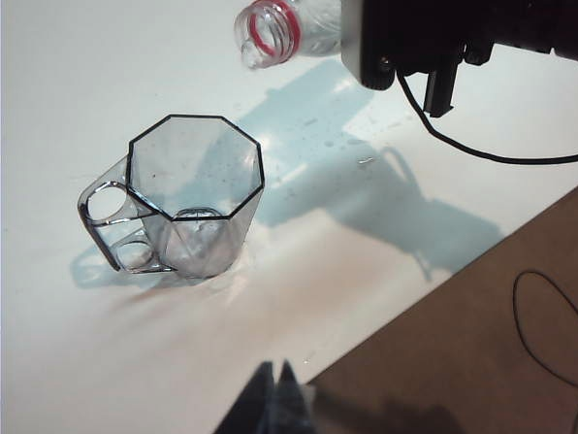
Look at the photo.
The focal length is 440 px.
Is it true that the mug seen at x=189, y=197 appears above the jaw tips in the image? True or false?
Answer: true
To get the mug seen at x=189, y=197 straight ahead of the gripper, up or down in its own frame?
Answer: down
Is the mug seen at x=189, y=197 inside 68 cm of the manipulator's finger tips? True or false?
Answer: true
